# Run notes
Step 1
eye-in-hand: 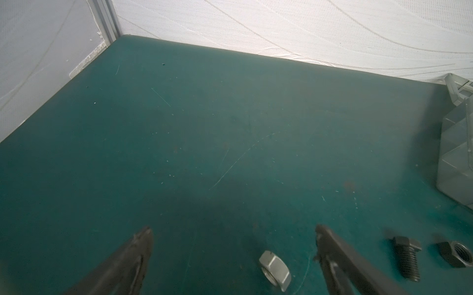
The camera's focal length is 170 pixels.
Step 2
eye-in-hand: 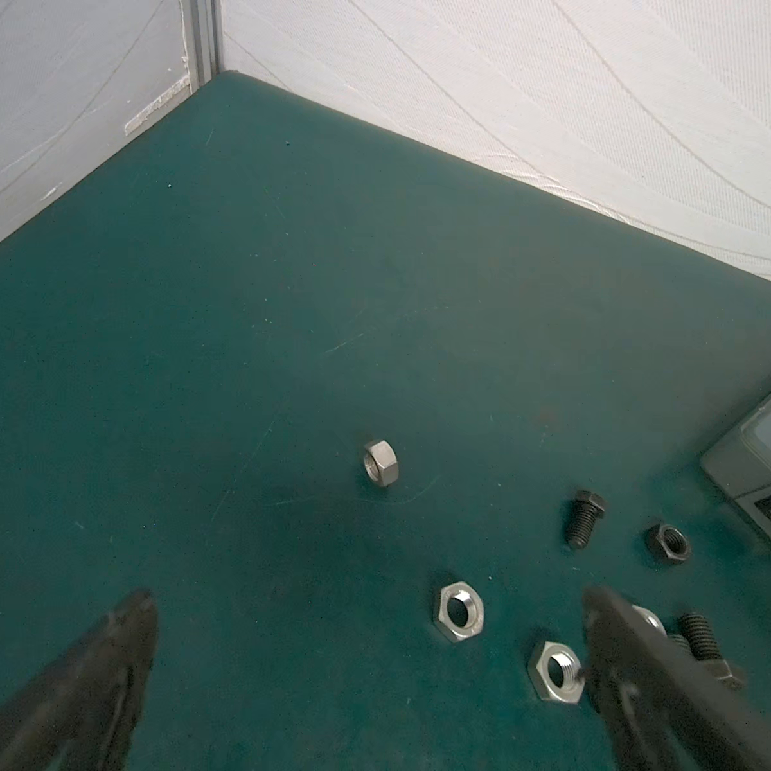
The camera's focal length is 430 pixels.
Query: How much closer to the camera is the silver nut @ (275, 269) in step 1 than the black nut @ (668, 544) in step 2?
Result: 149 millimetres
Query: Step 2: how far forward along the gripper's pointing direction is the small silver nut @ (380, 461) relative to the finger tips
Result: 140 millimetres
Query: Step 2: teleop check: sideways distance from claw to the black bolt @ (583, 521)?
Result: 133 millimetres to the right
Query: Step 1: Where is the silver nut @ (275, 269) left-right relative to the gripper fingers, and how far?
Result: 32 millimetres to the right
